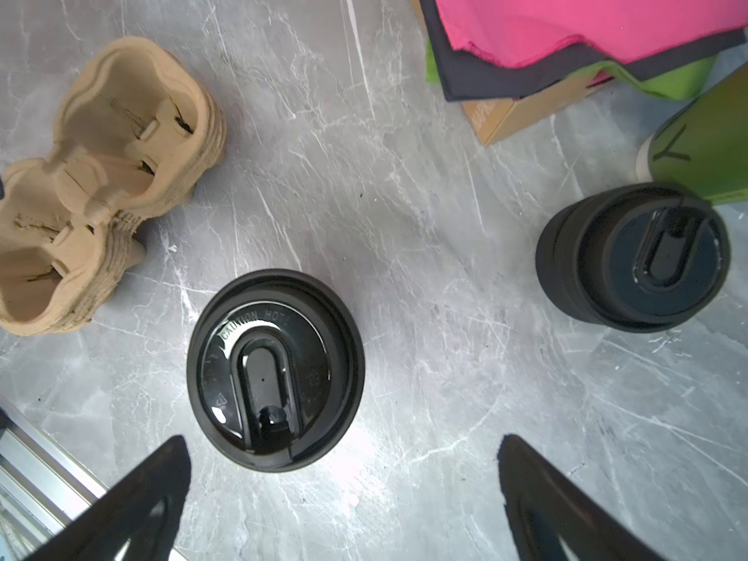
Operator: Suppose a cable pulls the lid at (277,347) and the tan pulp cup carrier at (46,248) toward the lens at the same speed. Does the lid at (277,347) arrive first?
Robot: yes
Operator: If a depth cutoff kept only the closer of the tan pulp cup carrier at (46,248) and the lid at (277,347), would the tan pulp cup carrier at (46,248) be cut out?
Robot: yes
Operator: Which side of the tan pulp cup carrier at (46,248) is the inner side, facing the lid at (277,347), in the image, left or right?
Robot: right
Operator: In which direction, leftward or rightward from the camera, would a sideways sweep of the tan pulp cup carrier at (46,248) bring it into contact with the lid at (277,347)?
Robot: rightward
